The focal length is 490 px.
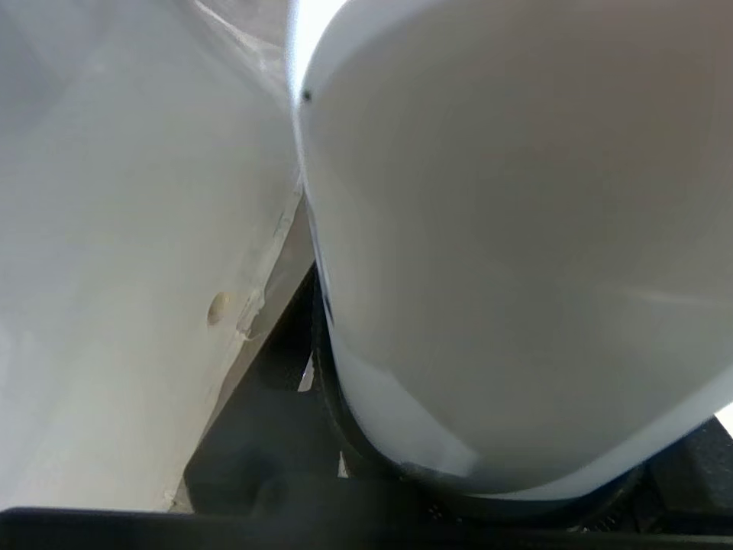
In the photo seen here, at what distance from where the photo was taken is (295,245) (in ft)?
0.948

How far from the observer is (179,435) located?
0.230 metres

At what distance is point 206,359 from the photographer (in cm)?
24.5

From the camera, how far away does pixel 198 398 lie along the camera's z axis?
239 millimetres
